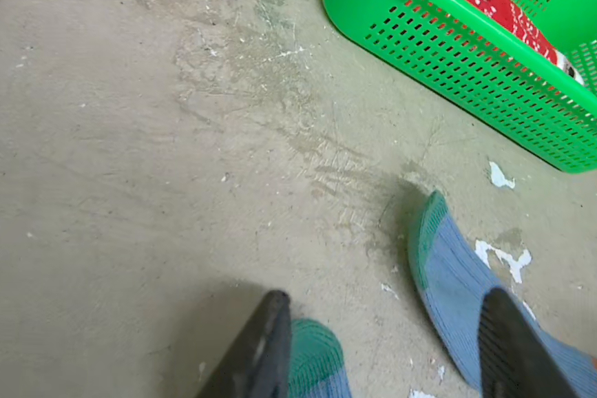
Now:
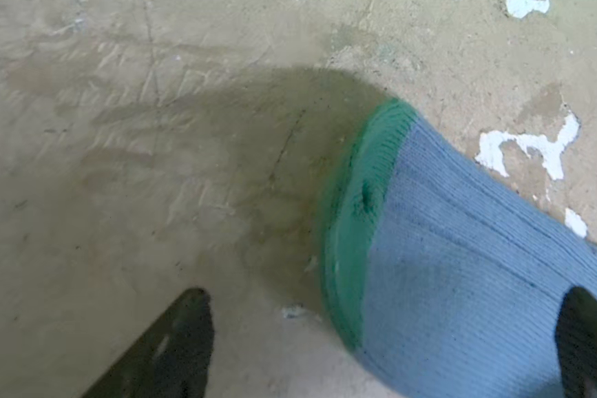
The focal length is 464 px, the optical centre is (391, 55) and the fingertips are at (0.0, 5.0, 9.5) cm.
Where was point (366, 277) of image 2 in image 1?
[425, 282]
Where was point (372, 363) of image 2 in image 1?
[429, 327]
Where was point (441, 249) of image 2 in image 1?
[456, 285]
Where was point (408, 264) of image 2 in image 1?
[441, 285]
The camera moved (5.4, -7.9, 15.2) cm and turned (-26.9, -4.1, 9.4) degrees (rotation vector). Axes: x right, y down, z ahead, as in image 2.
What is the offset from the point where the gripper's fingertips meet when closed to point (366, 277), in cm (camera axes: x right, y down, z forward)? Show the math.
Match in image 1: (425, 282)
Lens distortion: small
Corrected for the turn = (425, 282) rotated by (26.9, 4.1, -9.4) degrees = (470, 40)
Shift in y = 40 - 277 = -237 px
Pixels from centre = 40 - 55 = -15 px
Depth = (focal length * move down - pixels from centre * move ahead) / shift = (464 * (-7.9) - (-15) * 15.2) / (-237) = (-3665.6 - (-228)) / (-237) = -3437.6 / (-237) = 14.5 cm
Right of the camera: about -0.8 cm
Down from the camera: about 6.5 cm
Offset = (right, down, depth) - fingertips = (-0.8, 6.5, 14.5) - (0.0, 5.0, 9.5) = (-0.8, 1.5, 5.0) cm
Between the fingers? no
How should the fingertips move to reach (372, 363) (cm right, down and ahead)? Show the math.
Match in image 1: (429, 327)
Lens distortion: small
Corrected for the turn = (429, 327) rotated by (26.9, 4.1, -9.4) degrees = (478, 74)
Shift in y = 74 - 363 = -289 px
Pixels from centre = 74 - 55 = 19 px
Depth = (focal length * move down - pixels from centre * move ahead) / shift = (464 * (-7.9) - 19 * 15.2) / (-289) = (-3665.6 - 288.8) / (-289) = -3954.4 / (-289) = 13.7 cm
Right of the camera: about -0.6 cm
Down from the camera: about 8.5 cm
Offset = (right, down, depth) - fingertips = (-0.6, 8.5, 13.7) - (0.0, 5.0, 9.5) = (-0.6, 3.5, 4.2) cm
Between the fingers? no
